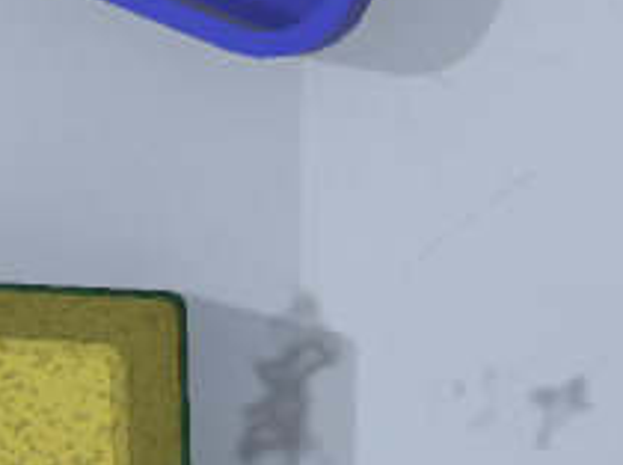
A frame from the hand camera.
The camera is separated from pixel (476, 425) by 207 millimetres.
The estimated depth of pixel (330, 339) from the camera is 209 millimetres.
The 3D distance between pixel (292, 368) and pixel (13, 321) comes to 55 millimetres.
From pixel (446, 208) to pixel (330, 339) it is 35 millimetres.
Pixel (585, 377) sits 202 millimetres from the camera.
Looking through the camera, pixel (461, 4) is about 193 millimetres away.
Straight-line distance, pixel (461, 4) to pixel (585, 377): 76 millimetres.
